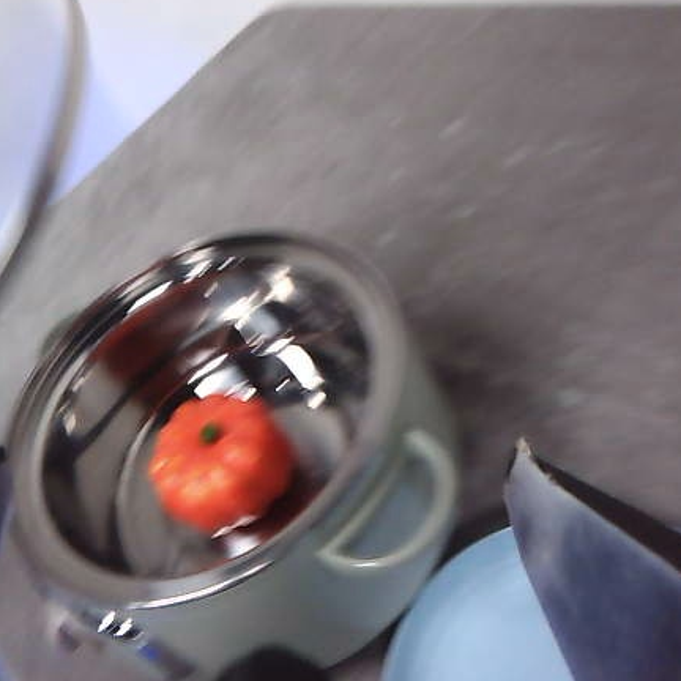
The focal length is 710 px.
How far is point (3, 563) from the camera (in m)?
0.539
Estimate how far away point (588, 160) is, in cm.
54.9
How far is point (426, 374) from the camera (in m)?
0.386
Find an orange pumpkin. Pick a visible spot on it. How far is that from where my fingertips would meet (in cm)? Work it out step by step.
Where the fingertips would meet: at (261, 466), depth: about 13.4 cm
Orange pumpkin: at (218, 462), depth: about 38.2 cm
Ahead = object depth - fingertip depth = 38.2 - 13.4 = 24.8 cm
Right of the fingertips: about -2.3 cm
Down from the fingertips: about 4.6 cm
Distance = sqrt(ahead^2 + right^2 + down^2) = sqrt(24.8^2 + (-2.3)^2 + 4.6^2) = 25.3 cm
